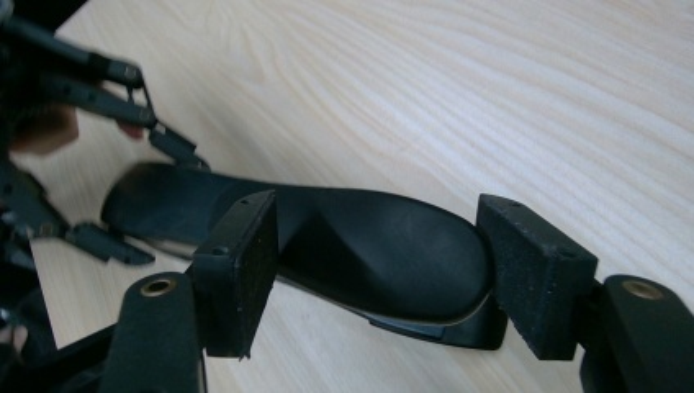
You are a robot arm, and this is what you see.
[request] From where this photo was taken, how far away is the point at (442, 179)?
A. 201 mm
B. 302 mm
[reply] A.
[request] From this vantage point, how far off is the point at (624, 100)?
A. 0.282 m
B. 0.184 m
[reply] B.
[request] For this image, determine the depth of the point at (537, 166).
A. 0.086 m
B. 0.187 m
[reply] B.
